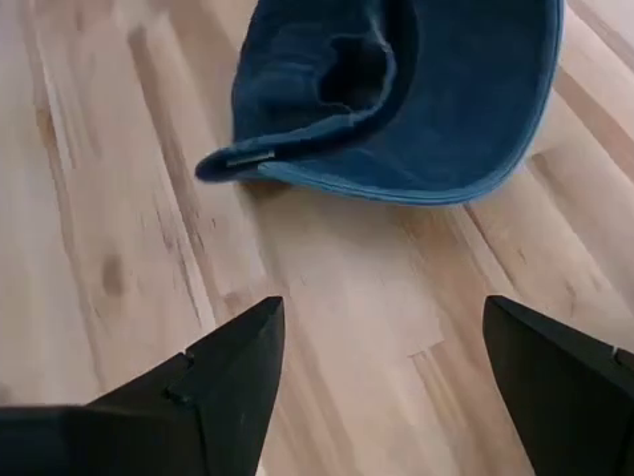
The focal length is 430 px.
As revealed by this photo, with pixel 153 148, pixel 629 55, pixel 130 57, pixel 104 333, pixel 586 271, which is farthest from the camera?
pixel 130 57

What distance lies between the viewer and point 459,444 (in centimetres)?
22.2

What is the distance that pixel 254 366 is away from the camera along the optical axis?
0.082 m

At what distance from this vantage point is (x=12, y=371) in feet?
1.079

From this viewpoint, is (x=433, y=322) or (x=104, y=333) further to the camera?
(x=104, y=333)

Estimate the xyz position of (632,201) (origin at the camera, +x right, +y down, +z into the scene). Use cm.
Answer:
(18.1, -2.1, 23.2)

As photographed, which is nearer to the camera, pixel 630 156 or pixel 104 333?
pixel 630 156

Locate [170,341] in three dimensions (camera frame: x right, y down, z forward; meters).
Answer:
(-0.097, 0.069, 0.297)

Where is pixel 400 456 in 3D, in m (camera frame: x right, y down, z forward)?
(0.046, 0.119, 0.230)

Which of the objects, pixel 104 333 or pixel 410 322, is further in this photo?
pixel 104 333

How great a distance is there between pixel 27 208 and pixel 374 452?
34.2cm

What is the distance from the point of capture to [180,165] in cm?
34.4

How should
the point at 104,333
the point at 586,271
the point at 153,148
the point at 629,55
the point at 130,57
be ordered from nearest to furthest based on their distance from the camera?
1. the point at 586,271
2. the point at 629,55
3. the point at 104,333
4. the point at 153,148
5. the point at 130,57

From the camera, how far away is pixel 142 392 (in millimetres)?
62

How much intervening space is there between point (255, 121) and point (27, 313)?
0.752ft

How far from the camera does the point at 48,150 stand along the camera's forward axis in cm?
39.5

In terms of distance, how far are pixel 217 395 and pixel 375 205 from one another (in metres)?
0.228

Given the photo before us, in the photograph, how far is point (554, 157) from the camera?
0.835 feet

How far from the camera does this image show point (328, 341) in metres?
0.263

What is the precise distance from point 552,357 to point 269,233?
9.44 inches

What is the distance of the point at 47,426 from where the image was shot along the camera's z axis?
0.119 feet

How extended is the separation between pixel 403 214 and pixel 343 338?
86 mm

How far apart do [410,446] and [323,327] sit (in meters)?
0.083
